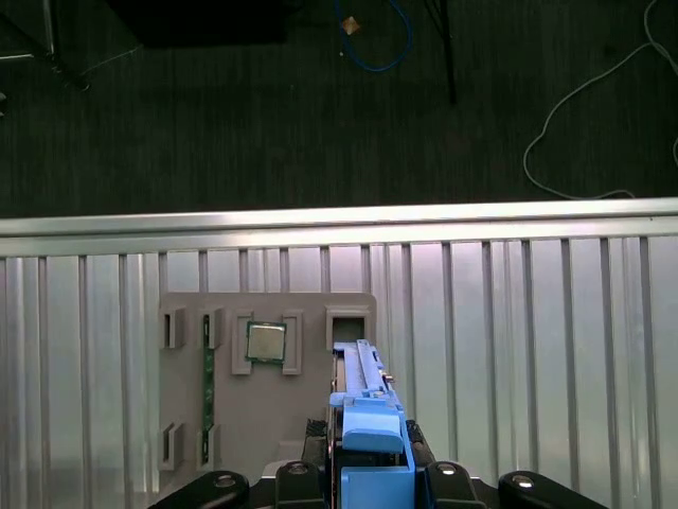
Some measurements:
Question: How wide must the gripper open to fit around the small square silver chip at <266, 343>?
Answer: approx. 3.5 centimeters

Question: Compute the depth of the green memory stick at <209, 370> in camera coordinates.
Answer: approx. 38.5 centimeters

